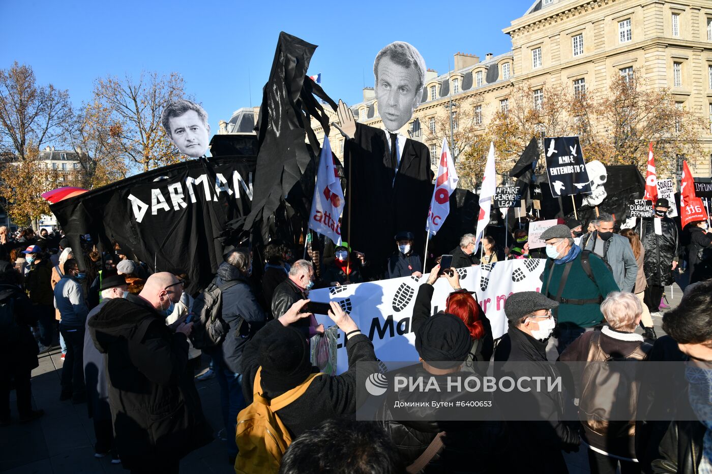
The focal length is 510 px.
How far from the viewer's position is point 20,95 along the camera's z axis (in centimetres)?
3344

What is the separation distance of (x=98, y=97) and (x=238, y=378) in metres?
25.9

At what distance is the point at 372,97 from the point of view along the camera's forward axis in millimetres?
66750

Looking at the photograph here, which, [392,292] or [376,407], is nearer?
[376,407]

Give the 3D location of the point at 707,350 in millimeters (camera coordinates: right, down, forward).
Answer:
(1480, 479, 2127)

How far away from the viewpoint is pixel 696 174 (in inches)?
1563

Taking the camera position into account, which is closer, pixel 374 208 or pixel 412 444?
pixel 412 444

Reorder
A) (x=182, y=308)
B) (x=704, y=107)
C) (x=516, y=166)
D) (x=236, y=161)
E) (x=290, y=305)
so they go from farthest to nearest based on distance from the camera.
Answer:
(x=704, y=107) > (x=516, y=166) > (x=236, y=161) > (x=290, y=305) > (x=182, y=308)

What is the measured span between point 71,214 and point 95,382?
267cm

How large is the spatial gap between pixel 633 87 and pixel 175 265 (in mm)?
33837

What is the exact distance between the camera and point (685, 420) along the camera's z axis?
81.8 inches

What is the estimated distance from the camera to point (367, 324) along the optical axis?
5145mm

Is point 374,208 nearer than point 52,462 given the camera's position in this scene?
No

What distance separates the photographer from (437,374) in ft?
8.23

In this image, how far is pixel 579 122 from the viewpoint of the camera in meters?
34.6

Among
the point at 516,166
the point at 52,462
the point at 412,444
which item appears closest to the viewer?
the point at 412,444

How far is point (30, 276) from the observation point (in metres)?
8.77

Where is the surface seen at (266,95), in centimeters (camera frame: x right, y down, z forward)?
(-114, -180, 645)

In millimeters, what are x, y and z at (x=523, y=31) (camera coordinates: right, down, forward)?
(16195, -19966, 49000)

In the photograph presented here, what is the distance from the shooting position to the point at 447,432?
234 centimetres

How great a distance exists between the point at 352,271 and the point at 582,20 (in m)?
46.6

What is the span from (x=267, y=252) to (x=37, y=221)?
142ft

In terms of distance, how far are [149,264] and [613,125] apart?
115 ft
